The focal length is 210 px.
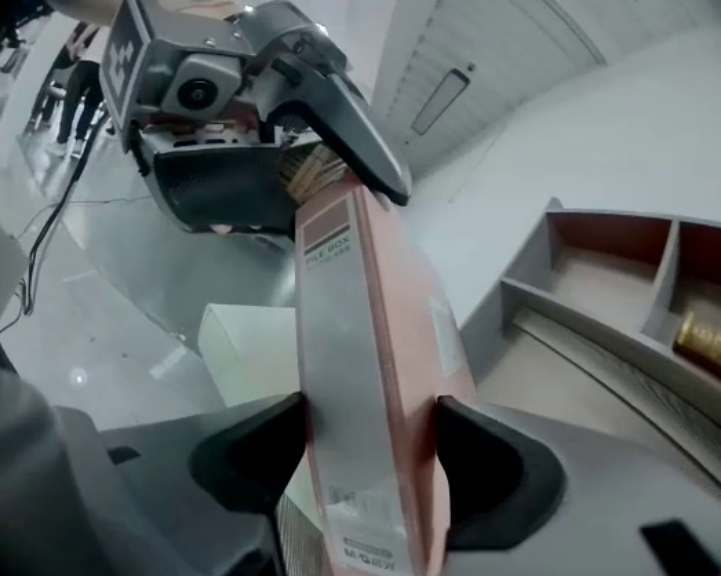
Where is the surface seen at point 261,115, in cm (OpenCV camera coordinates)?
(-5.8, -10.1, 9.6)

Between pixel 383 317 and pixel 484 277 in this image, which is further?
pixel 484 277

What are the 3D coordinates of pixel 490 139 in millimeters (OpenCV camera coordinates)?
(1130, -1329, 1447)

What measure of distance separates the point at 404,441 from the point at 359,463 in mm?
23

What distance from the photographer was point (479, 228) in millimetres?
902

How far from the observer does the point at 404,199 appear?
0.10m

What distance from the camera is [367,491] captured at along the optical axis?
0.205 ft

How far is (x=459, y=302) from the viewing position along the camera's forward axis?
29.10 inches

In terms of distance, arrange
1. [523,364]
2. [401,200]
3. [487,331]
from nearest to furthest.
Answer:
1. [401,200]
2. [523,364]
3. [487,331]

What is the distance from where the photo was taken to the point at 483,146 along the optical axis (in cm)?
149.7

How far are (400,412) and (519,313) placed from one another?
0.55 metres

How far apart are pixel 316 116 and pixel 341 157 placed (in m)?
0.02

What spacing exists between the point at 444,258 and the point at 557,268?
0.64 metres

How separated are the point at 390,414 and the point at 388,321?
0.110 feet

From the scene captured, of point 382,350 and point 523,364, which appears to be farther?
point 523,364

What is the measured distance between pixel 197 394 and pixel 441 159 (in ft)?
12.14

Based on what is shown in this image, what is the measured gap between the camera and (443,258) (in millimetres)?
1058

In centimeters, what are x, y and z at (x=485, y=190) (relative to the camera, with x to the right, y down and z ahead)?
(72.0, -57.1, 103.8)

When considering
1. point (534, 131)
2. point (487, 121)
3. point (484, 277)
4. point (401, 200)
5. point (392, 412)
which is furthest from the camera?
point (487, 121)

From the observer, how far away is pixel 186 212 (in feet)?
0.29

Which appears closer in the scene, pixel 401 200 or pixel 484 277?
pixel 401 200

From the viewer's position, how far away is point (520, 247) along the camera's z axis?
0.41 meters

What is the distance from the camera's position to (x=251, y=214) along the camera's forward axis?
11.5cm
